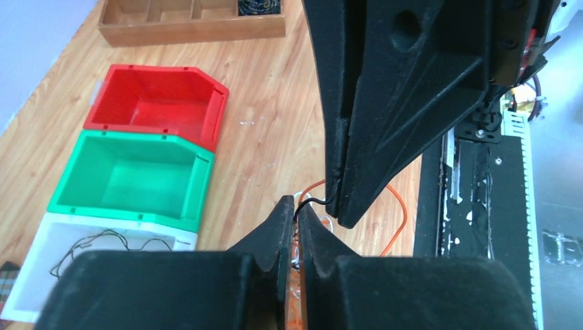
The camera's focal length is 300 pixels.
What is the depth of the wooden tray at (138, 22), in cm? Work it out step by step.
True span ≈ 34.6 cm
Edges: (98, 23), (284, 23)
Apparent span = 284 - 98 = 186 px
Distance = focal length * true span / apparent span = 300 * 34.6 / 186 = 55.8 cm
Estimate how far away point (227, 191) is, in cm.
45.8
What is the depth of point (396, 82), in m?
0.083
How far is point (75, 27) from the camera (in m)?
0.595
